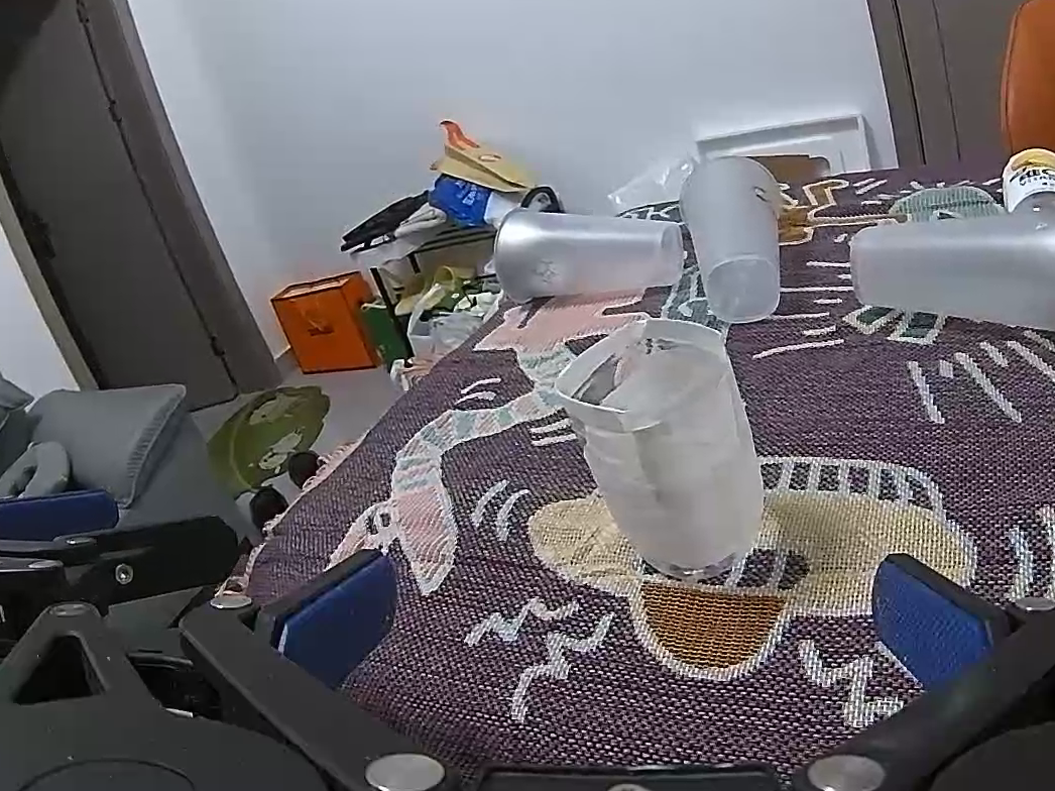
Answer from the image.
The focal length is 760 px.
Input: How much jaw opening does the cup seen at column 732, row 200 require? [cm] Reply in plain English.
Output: The breadth of the cup seen at column 732, row 200 is about 6.3 centimetres.
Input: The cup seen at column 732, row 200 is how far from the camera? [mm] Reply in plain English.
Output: The distance between the lens and the cup seen at column 732, row 200 is 561 millimetres.
